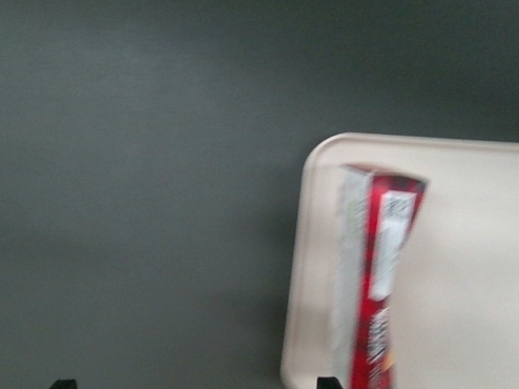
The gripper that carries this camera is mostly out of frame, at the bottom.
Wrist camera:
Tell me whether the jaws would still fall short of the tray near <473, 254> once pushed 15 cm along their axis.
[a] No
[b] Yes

b

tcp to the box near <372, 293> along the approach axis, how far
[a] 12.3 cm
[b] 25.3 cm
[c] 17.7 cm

a

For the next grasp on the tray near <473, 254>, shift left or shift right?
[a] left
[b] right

b

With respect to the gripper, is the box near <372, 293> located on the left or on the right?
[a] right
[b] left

a

